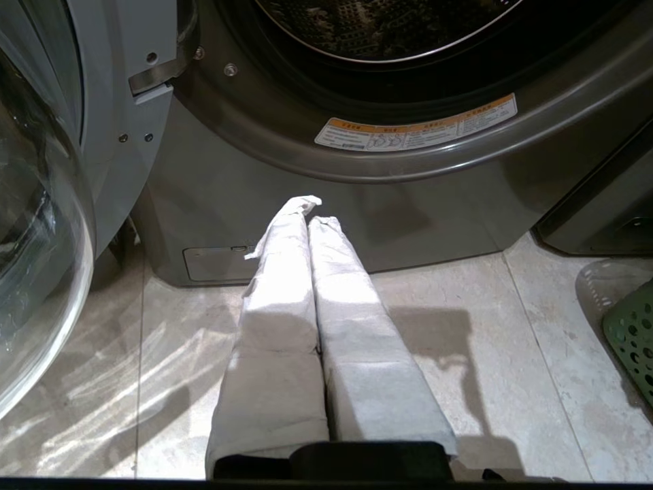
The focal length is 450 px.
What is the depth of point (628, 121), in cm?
52.8
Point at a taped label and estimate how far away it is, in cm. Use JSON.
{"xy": [345, 135], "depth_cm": 51.4}
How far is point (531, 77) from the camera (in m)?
0.485
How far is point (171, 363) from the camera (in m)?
0.698
